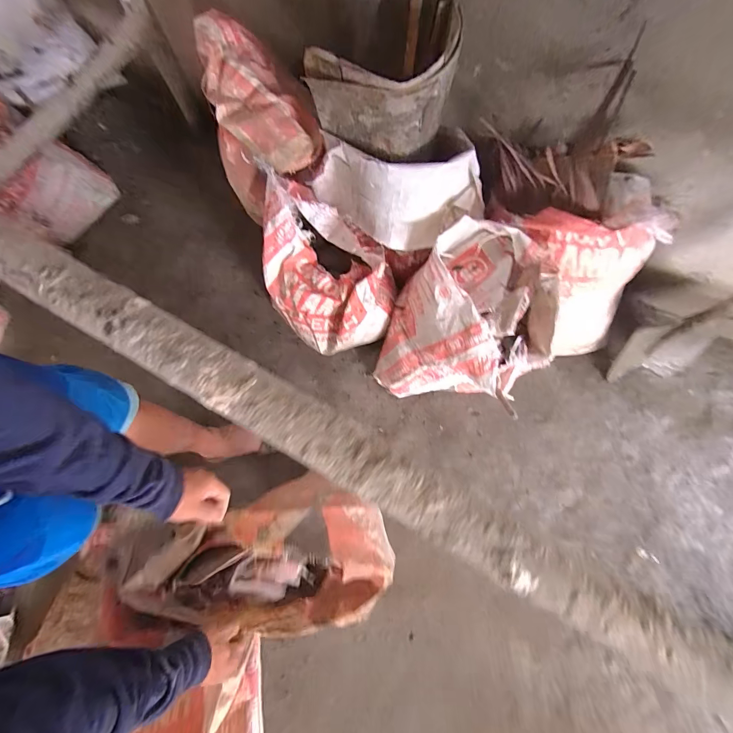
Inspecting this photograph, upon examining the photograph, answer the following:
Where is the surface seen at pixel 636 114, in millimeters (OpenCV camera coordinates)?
(457, -427, 627)

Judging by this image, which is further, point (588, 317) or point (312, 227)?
point (588, 317)

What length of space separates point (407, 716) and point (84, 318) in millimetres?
1085

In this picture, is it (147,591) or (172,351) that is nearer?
(172,351)

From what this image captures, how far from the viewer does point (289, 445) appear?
0.290 m

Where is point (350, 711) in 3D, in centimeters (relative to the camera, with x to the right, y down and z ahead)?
(-3.9, 81.9, 88.4)

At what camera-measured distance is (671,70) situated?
1.798 feet

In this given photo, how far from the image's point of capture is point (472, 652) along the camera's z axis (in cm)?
90.0

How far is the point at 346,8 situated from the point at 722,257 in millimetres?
945

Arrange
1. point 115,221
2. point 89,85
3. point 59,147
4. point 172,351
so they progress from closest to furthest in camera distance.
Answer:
point 172,351, point 89,85, point 59,147, point 115,221

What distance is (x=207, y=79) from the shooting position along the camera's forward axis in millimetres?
707

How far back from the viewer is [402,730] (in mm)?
868

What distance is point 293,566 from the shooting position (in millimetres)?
618

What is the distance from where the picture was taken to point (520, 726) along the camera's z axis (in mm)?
862

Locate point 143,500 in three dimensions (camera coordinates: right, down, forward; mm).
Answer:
(-257, 155, 430)

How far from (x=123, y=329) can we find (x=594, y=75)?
2.556ft

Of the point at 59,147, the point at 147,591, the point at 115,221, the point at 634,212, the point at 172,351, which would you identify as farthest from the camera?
the point at 115,221

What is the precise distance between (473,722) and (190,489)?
90.8cm

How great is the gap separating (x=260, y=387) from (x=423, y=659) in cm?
95.1

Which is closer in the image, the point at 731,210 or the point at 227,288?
the point at 731,210

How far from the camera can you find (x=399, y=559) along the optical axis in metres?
0.979

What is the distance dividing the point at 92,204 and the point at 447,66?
1.086 meters

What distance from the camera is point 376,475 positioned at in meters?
0.279
